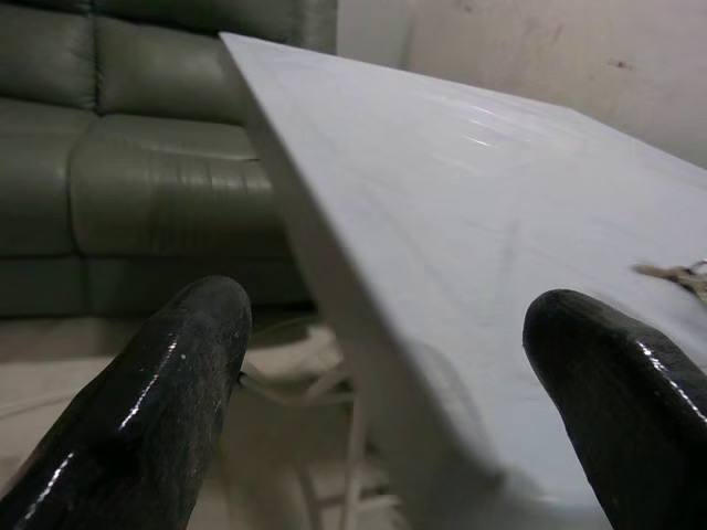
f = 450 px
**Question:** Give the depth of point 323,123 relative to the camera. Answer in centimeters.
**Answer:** 39.0

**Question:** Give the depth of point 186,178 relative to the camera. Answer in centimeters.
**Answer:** 87.0

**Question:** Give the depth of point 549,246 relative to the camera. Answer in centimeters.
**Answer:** 26.6

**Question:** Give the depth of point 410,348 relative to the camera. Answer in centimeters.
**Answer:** 15.6

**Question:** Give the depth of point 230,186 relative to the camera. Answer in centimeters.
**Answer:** 90.4

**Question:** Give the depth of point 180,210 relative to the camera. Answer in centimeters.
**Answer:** 85.8

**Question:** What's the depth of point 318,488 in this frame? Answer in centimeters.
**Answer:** 85.8

